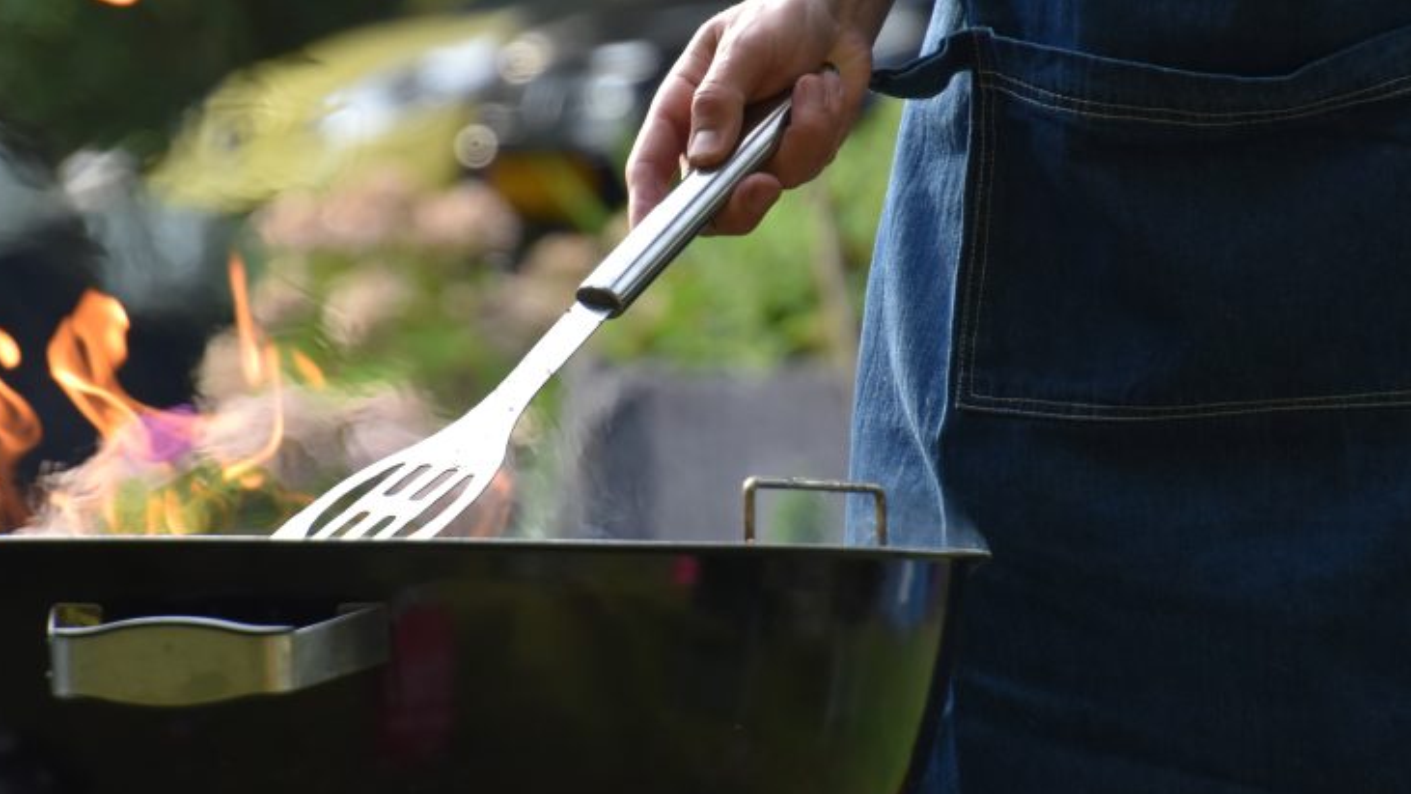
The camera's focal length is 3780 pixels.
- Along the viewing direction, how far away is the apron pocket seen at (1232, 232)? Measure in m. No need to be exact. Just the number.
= 1.8
